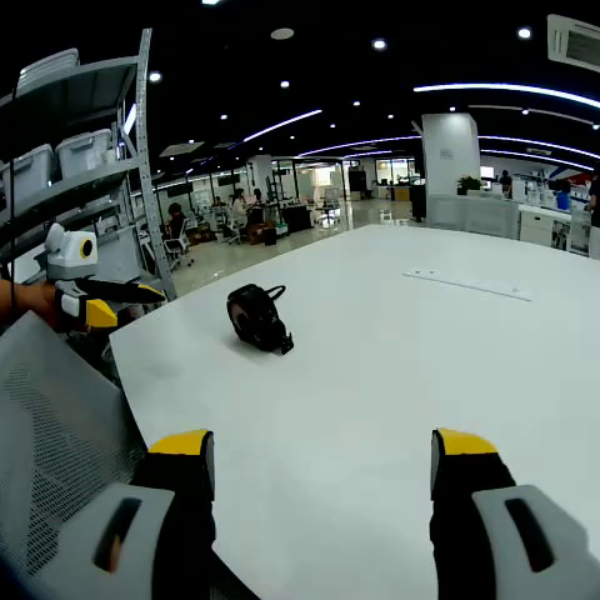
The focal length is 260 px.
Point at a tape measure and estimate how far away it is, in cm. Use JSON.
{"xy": [256, 315], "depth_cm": 34.6}
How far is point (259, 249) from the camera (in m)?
4.136
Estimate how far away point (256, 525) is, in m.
0.147
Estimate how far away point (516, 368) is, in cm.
26.1
